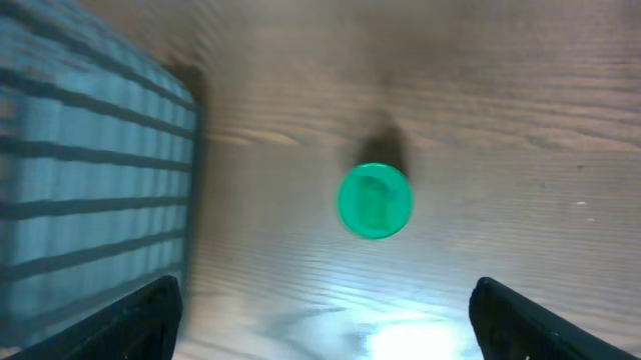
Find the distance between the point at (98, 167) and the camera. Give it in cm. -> Roughly 23.2 cm.
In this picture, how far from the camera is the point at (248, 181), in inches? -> Roughly 15.2 in.
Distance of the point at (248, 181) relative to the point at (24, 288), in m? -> Roughly 0.225 m.
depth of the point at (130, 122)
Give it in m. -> Roughly 0.261 m.
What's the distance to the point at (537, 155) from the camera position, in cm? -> Roughly 32.4 cm.
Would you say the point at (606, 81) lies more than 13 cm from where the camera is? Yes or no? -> Yes.
